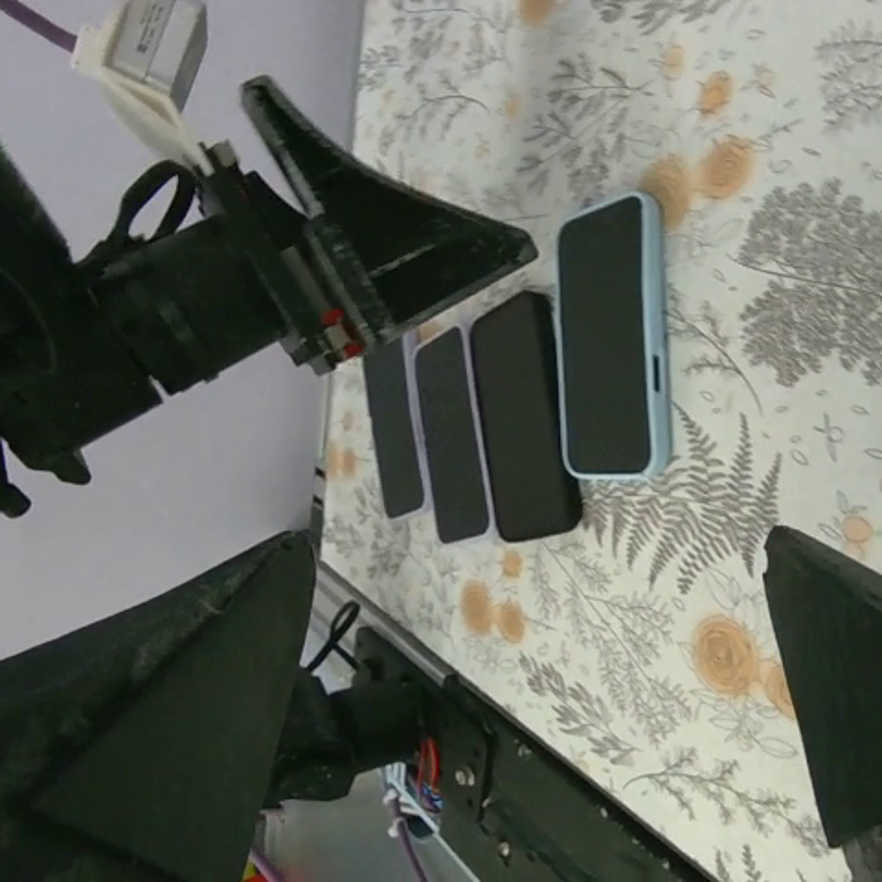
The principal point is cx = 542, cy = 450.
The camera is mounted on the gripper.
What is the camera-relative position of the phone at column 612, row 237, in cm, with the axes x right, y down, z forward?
(3.8, -11.5, 43.0)
